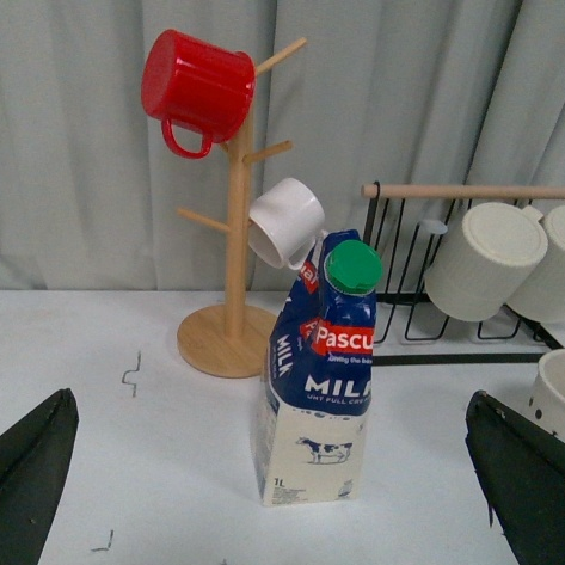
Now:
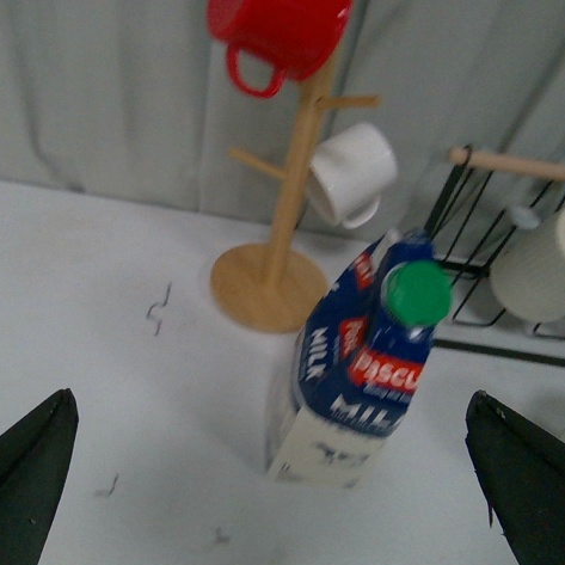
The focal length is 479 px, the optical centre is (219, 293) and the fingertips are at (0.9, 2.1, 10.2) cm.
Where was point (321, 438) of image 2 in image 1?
[304, 432]
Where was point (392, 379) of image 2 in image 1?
[350, 343]
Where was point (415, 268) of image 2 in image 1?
[345, 246]
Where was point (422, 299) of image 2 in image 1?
[358, 269]
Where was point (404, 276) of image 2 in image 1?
[338, 253]
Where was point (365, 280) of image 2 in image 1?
[313, 284]
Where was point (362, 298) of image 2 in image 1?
[313, 299]
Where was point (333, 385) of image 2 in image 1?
[302, 367]
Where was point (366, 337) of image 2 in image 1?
[320, 315]
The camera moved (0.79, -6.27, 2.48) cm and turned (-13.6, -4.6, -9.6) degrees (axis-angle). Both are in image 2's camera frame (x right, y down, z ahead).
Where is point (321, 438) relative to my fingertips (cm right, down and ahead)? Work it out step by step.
Match in image 1: (304, 432)
Lens distortion: small
With the camera's turn undone = (304, 432) rotated by (13.6, 4.6, 9.6) degrees = (325, 331)
Parallax in y = 331 − 438 = -107 px
Pixels from centre = 331 − 293 = 38 px
Depth = (focal length × move down − pixels from centre × move ahead) / parallax = (479 × (-6.27) − 38 × 2.48) / (-107) = (-3003.33 − 94.24) / (-107) = -3097.57 / (-107) = 28.9 cm
Right of the camera = (x − centre x) × depth / focal length = (321 − 219) × 28.9 / 479 = 6.2 cm
Down from the camera = (y − centre y) × depth / focal length = (438 − 293) × 28.9 / 479 = 8.7 cm
From the fingertips = (right, down, depth) − fingertips = (6.2, 8.7, 28.9) − (0.9, 2.1, 10.2) = (5.3, 6.6, 18.7) cm
Is that point where the fingertips would close? no
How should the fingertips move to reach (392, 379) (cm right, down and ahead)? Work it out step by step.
Match in image 1: (350, 343)
Lens distortion: small
With the camera's turn undone = (350, 343) rotated by (13.6, 4.6, 9.6) degrees = (391, 254)
Parallax in y = 254 − 379 = -125 px
Pixels from centre = 254 − 293 = -39 px
Depth = (focal length × move down − pixels from centre × move ahead) / parallax = (479 × (-6.27) − (-39) × 2.48) / (-125) = (-3003.33 − (-96.72)) / (-125) = -2906.61 / (-125) = 23.3 cm
Right of the camera = (x − centre x) × depth / focal length = (392 − 219) × 23.3 / 479 = 8.4 cm
Down from the camera = (y − centre y) × depth / focal length = (379 − 293) × 23.3 / 479 = 4.2 cm
From the fingertips = (right, down, depth) − fingertips = (8.4, 4.2, 23.3) − (0.9, 2.1, 10.2) = (7.5, 2.1, 13.1) cm
Is that point where the fingertips would close? no
